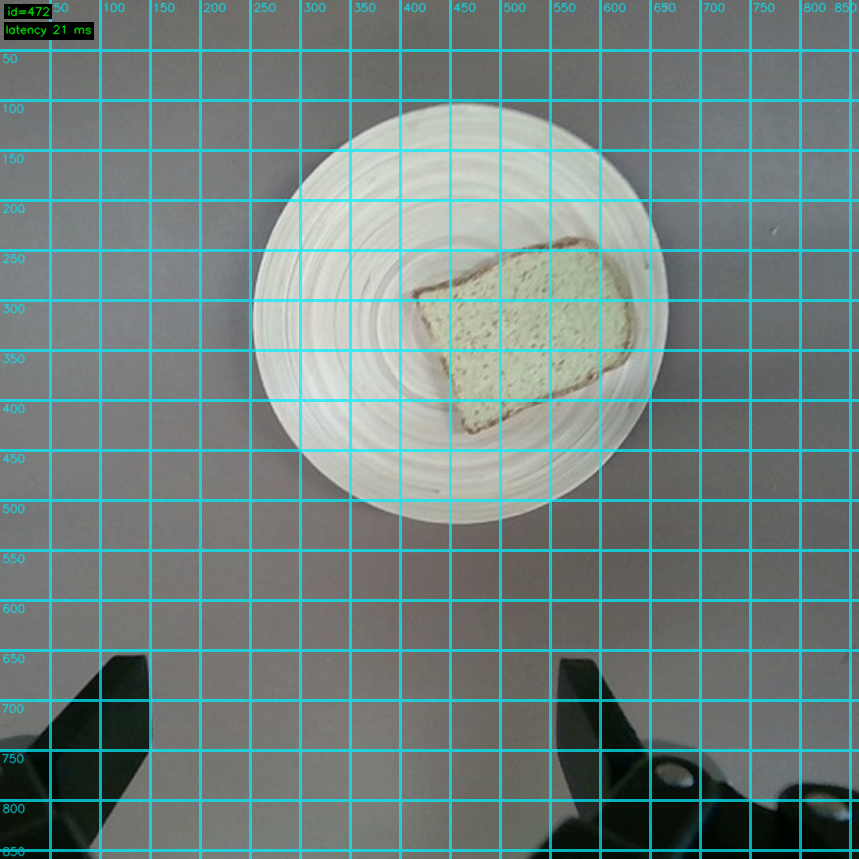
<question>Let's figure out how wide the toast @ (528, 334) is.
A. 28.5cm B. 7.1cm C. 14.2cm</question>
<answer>C</answer>
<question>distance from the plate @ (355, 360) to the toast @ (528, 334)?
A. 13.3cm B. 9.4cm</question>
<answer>A</answer>
